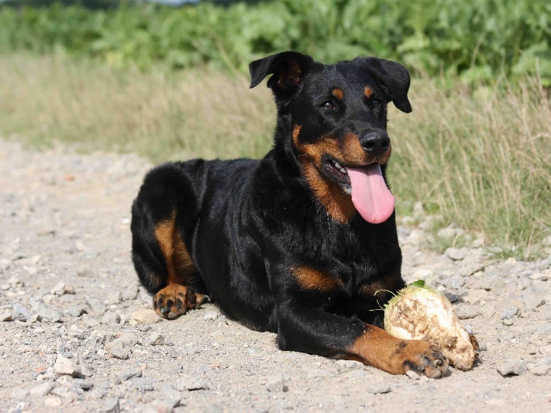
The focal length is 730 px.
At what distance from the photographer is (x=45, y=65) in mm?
17330

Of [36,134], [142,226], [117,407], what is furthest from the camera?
[36,134]

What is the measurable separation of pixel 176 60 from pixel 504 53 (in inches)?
292

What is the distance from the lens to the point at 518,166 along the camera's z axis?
6.67 metres

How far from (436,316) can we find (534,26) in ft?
16.3

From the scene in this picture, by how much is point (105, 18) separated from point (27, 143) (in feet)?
29.1

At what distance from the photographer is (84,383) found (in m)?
3.71

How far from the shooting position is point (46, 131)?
13617 mm

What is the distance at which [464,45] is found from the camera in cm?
842

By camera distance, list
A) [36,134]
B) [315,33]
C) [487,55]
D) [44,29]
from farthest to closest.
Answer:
[44,29], [36,134], [315,33], [487,55]

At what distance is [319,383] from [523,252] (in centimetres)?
273

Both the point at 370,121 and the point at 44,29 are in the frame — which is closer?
the point at 370,121

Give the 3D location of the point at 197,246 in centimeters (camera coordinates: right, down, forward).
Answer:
(-61, 31, 566)

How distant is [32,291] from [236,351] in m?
1.97

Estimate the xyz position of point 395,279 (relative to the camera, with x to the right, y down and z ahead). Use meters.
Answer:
(0.75, 0.46, 4.56)

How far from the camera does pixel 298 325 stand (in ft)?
14.0

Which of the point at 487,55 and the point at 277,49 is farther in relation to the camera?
the point at 277,49

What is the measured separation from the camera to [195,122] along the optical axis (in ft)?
34.6

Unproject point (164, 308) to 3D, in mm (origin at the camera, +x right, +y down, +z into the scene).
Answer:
(-801, 734, 5253)

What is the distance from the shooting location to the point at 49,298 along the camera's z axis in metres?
5.36

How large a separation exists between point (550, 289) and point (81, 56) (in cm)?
1627

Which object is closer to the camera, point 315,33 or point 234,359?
point 234,359

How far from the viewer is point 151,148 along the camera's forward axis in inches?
428
